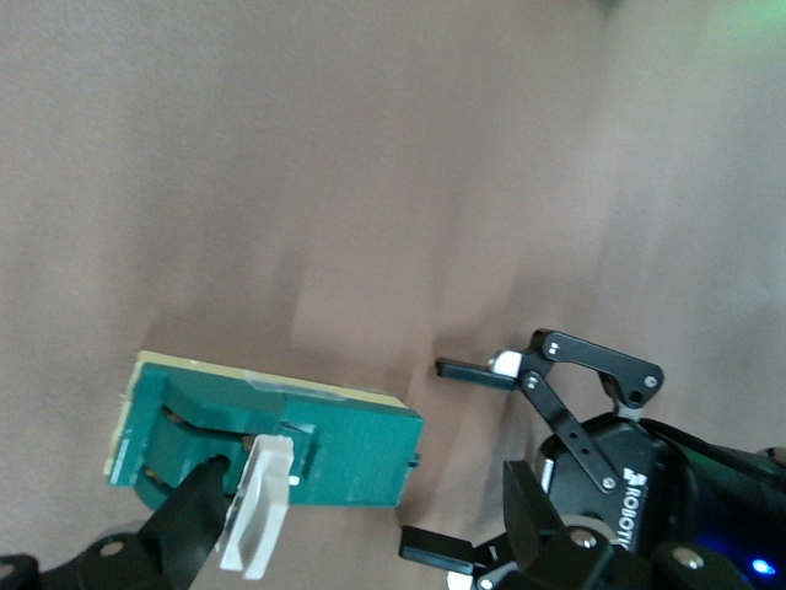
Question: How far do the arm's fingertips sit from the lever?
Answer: 42mm

